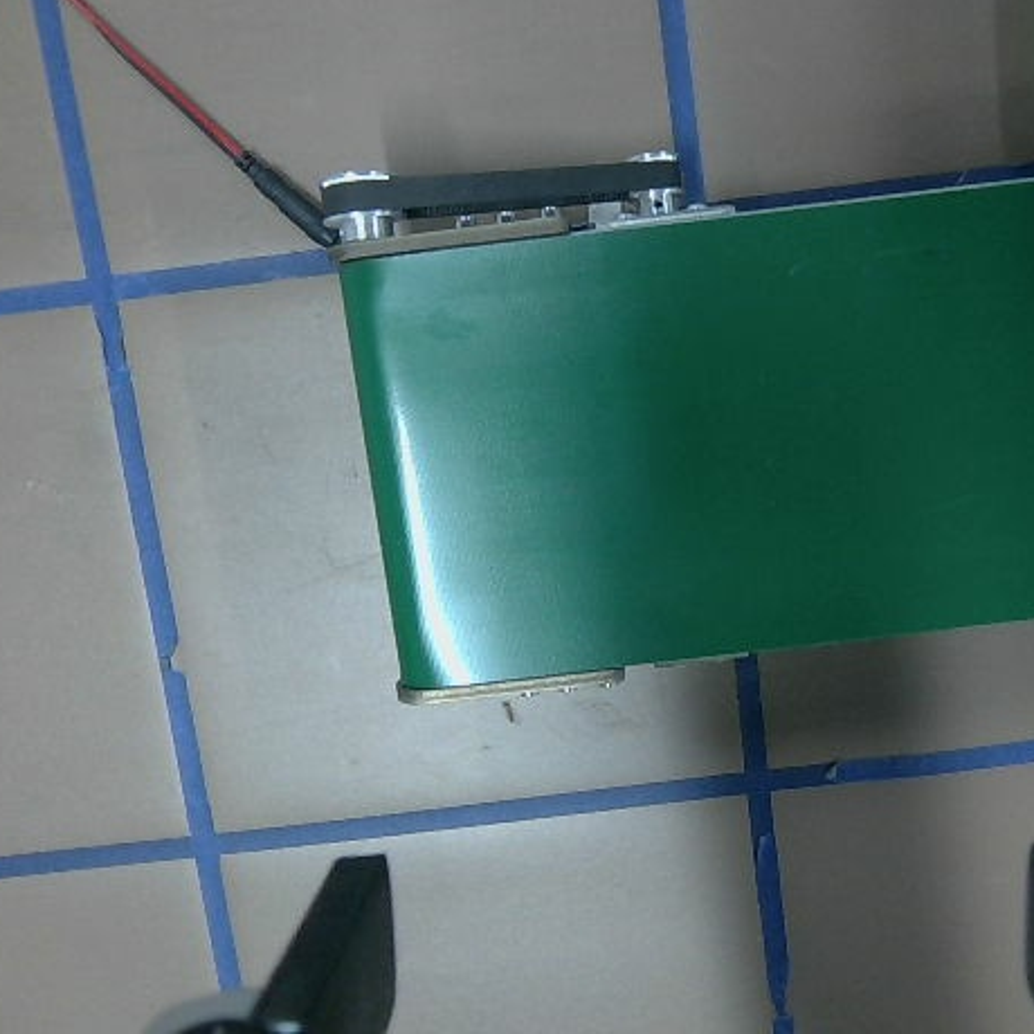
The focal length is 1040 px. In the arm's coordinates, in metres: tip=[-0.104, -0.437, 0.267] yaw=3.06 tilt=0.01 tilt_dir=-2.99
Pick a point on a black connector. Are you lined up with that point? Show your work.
Black connector: pixel (291, 201)
Where the gripper would land: (652, 601)
Error right in the image ≈ -0.136 m
Error up in the image ≈ 0.149 m
Image right, in the arm's axes = (cos(yaw), sin(yaw)) = (cos(3.06), sin(3.06)) = (-0.997, 0.082)
Image up, in the arm's axes = (-sin(yaw), cos(yaw)) = (-0.082, -0.997)
Move = error right · image right + error up · image up = -0.136 · (-0.997, 0.082) + 0.149 · (-0.082, -0.997) = (0.123, -0.160) m
Target = tip + move = (-0.104, -0.437) + (0.123, -0.160) = (0.019, -0.597) m
Length of the move = √(0.123² + (-0.160)²) = 0.202 m
Lined up (within 0.02 m)? 0.202 ≥ 0.02, so no
